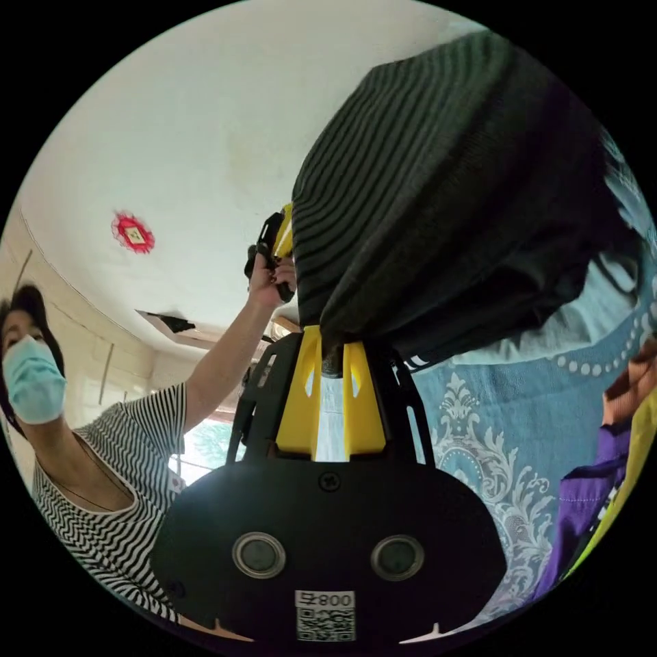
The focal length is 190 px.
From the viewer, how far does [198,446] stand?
3.13 metres

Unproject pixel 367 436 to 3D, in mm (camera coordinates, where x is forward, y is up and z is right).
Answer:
(62, -37, 13)

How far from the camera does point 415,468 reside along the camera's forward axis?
4.6 cm

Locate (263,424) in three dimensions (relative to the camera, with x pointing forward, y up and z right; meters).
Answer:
(0.064, -0.034, -0.025)

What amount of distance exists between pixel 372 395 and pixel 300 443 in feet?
0.12

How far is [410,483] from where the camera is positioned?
43 mm

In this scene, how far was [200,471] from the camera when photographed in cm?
295.9

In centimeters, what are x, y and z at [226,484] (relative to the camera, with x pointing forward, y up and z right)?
(4.1, -4.4, -3.0)

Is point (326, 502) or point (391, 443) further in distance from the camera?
point (391, 443)

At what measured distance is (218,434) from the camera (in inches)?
133.23

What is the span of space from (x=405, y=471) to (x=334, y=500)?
2.2cm

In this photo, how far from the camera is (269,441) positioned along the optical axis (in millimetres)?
59

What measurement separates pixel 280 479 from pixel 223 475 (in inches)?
0.71

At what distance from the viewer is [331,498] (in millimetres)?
40

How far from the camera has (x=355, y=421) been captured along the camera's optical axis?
0.221 feet

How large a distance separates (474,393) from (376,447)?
21.4cm

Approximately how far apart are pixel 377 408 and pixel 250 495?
54 mm

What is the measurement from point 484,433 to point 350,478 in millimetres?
227

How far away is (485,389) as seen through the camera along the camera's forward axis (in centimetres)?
17.9
